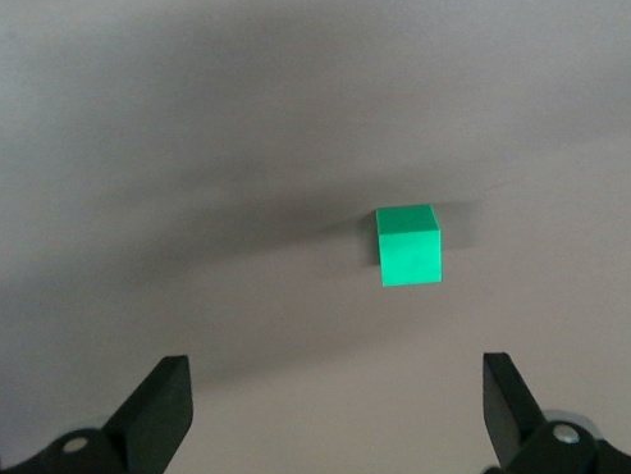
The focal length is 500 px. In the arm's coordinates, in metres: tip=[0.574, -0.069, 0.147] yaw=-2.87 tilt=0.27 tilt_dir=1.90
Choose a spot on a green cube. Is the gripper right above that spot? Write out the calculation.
Green cube: at (408, 229)
Where the gripper would land: (345, 186)
Offset right in the picture ~ 0.036 m
Offset up in the picture ~ -0.016 m
Picture right, in the arm's axes = (cos(yaw), sin(yaw)) = (cos(-2.87), sin(-2.87)) = (-0.963, -0.268)
Picture up, in the arm's axes = (-sin(yaw), cos(yaw)) = (0.268, -0.963)
Move = offset right * picture right + offset up * picture up = 0.036 * (-0.963, -0.268) + (-0.016) * (0.268, -0.963) = (-0.039, 0.006) m
Goal = tip + move = (0.574, -0.069) + (-0.039, 0.006) = (0.535, -0.063) m
Length of the move = sqrt((-0.039)**2 + 0.006**2) = 0.039 m
Lined up (within 0.02 m)? 0.039 >= 0.02, so no
